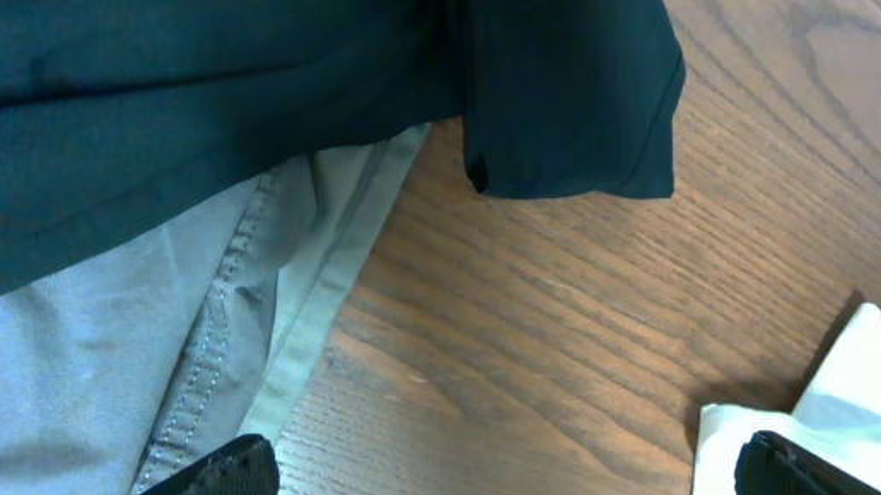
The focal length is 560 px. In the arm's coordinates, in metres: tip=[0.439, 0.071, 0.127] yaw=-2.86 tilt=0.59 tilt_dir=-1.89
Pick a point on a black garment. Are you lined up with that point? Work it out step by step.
Black garment: pixel (161, 72)
Spot straight below the gripper: (386, 355)
Offset right in the image ≈ -0.072 m
Offset up in the image ≈ 0.090 m
Image right, in the arm's axes = (cos(yaw), sin(yaw)) = (cos(-2.86), sin(-2.86)) = (-0.961, -0.278)
Image up, in the arm's axes = (-sin(yaw), cos(yaw)) = (0.278, -0.961)
Move = offset right × image right + offset up × image up = -0.072 × (-0.961, -0.278) + 0.090 × (0.278, -0.961) = (0.094, -0.066) m
Target = tip + move = (0.439, 0.071) + (0.094, -0.066) = (0.533, 0.005) m
Distance to move = √(0.094² + (-0.066)²) = 0.115 m
Lined up (within 0.02 m)? 0.115 ≥ 0.02, so no
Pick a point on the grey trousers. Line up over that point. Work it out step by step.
Grey trousers: pixel (139, 359)
Spot straight below the gripper: (386, 355)
Offset right in the image ≈ -0.079 m
Offset up in the image ≈ 0.006 m
Image right, in the arm's axes = (cos(yaw), sin(yaw)) = (cos(-2.86), sin(-2.86)) = (-0.961, -0.278)
Image up, in the arm's axes = (-sin(yaw), cos(yaw)) = (0.278, -0.961)
Move = offset right × image right + offset up × image up = -0.079 × (-0.961, -0.278) + 0.006 × (0.278, -0.961) = (0.078, 0.016) m
Target = tip + move = (0.439, 0.071) + (0.078, 0.016) = (0.517, 0.087) m
Distance to move = √(0.078² + 0.016²) = 0.080 m
Lined up already (within 0.02 m)? 0.080 ≥ 0.02, so no
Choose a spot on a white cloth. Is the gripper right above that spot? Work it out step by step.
White cloth: pixel (871, 420)
Spot straight below the gripper: (386, 355)
Offset right in the image ≈ 0.255 m
Offset up in the image ≈ -0.042 m
Image right, in the arm's axes = (cos(yaw), sin(yaw)) = (cos(-2.86), sin(-2.86)) = (-0.961, -0.278)
Image up, in the arm's axes = (-sin(yaw), cos(yaw)) = (0.278, -0.961)
Move = offset right × image right + offset up × image up = 0.255 × (-0.961, -0.278) + (-0.042) × (0.278, -0.961) = (-0.257, -0.031) m
Target = tip + move = (0.439, 0.071) + (-0.257, -0.031) = (0.182, 0.040) m
Distance to move = √((-0.257)² + (-0.031)²) = 0.259 m
Lined up (within 0.02 m)? 0.259 ≥ 0.02, so no
